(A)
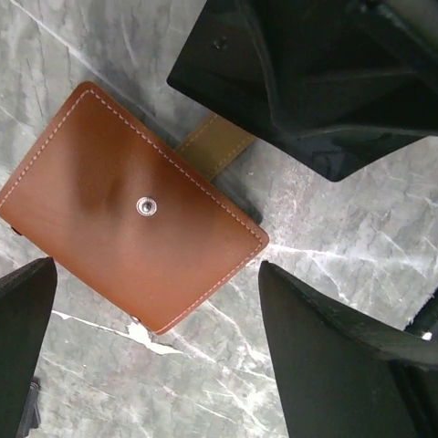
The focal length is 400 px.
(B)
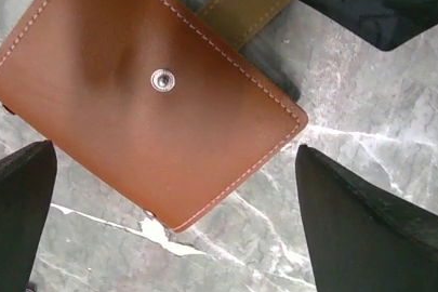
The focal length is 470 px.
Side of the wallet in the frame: left.
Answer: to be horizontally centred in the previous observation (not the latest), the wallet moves right.
